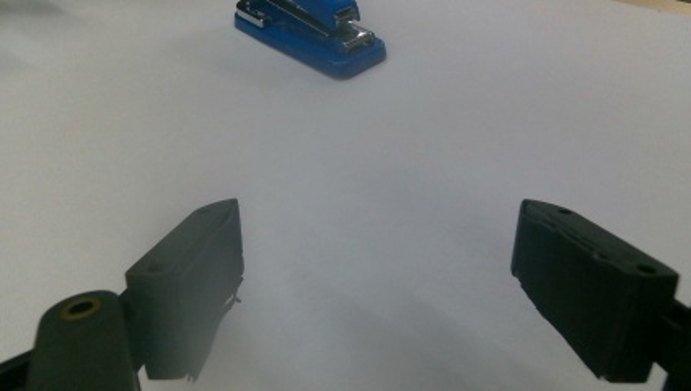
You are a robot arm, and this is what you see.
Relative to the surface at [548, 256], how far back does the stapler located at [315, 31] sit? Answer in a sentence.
From the camera, the stapler located at [315, 31] is more distant than the surface at [548, 256] by 16.2 centimeters.
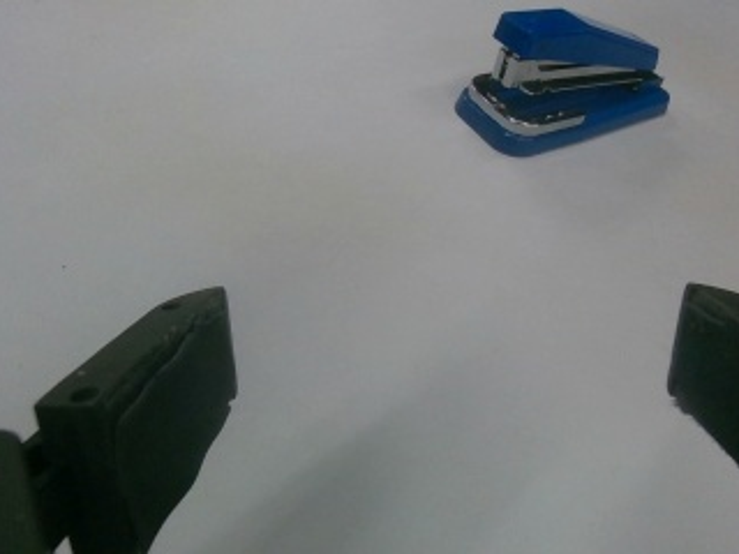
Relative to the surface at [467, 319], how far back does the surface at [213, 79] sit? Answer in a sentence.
From the camera, the surface at [213, 79] is more distant than the surface at [467, 319] by 9.3 centimeters.
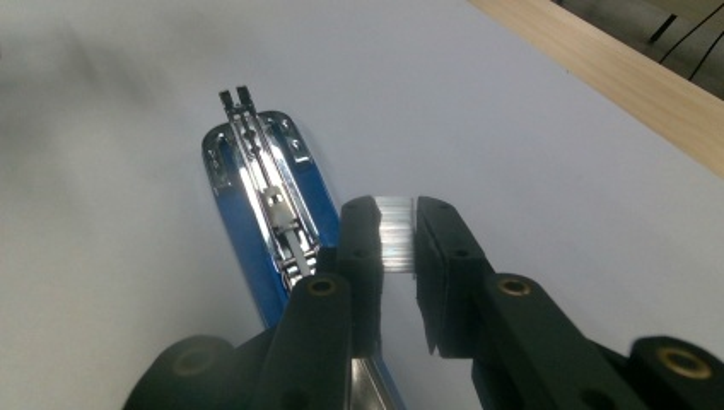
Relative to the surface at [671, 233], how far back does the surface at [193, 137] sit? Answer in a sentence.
From the camera, the surface at [193, 137] is more distant than the surface at [671, 233] by 4.0 centimeters.
